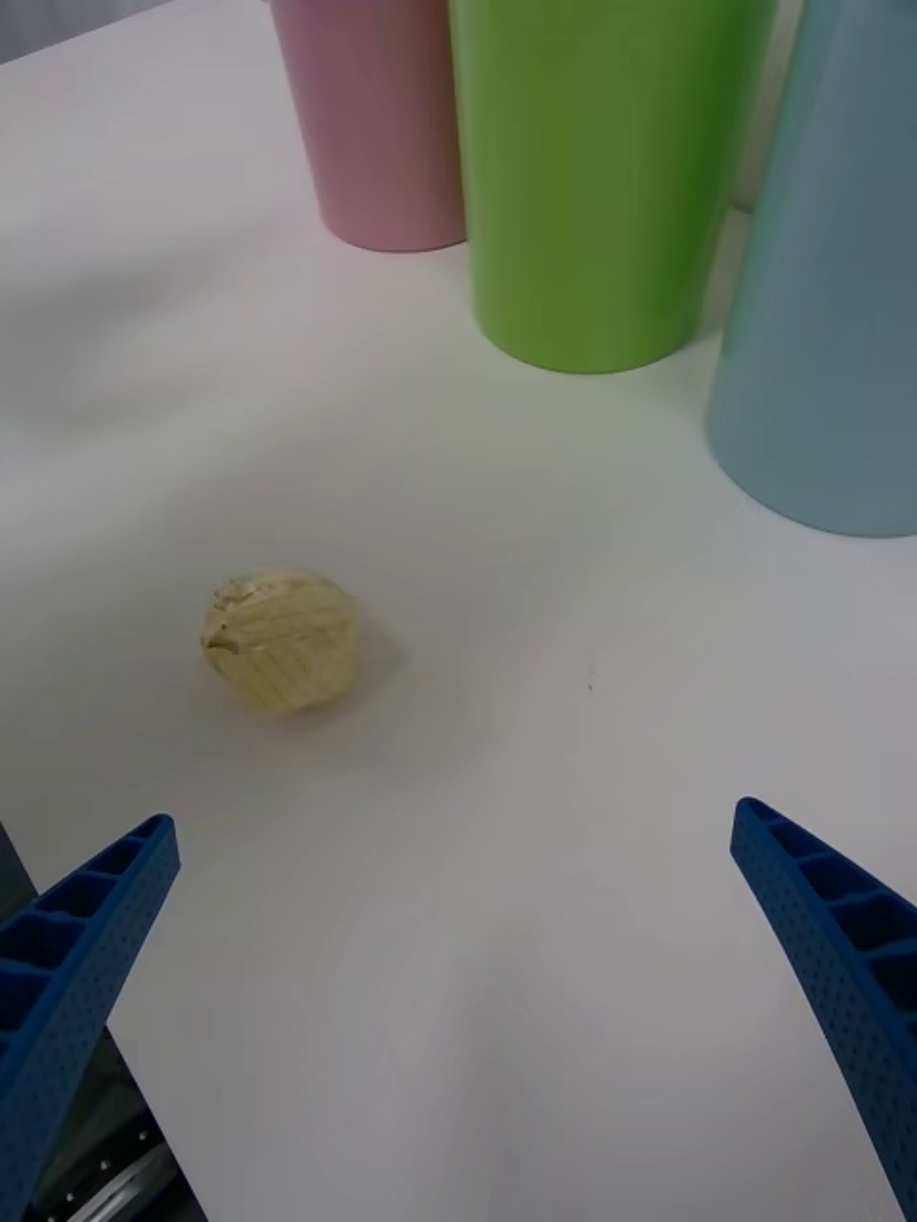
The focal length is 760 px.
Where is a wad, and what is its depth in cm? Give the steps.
Pixel: (277, 638)
Endpoints: (201, 644), (362, 644)
Span in pixels = 362 − 201 = 161 px
Actual span ≈ 6.7 cm
Distance = focal length × actual span / span in pixels = 760 × 6.7 / 161 = 31.6 cm
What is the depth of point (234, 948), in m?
0.29
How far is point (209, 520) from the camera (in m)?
0.41
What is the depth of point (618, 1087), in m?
0.26
